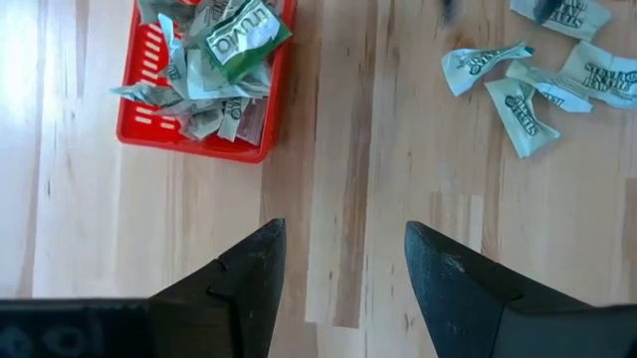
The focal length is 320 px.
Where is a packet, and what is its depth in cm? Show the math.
Pixel: (531, 134)
Edge pixels: (506, 79), (540, 147)
Span in pixels = sqrt((540 - 506)^2 + (147 - 79)^2) = 76 px
True span: about 5.6 cm
Distance from the camera = focal length * true span / span in pixels = 320 * 5.6 / 76 = 23.6 cm
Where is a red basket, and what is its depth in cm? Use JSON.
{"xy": [144, 129], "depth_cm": 24.1}
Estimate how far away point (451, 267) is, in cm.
7.8
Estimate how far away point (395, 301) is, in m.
0.25
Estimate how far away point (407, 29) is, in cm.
25.2
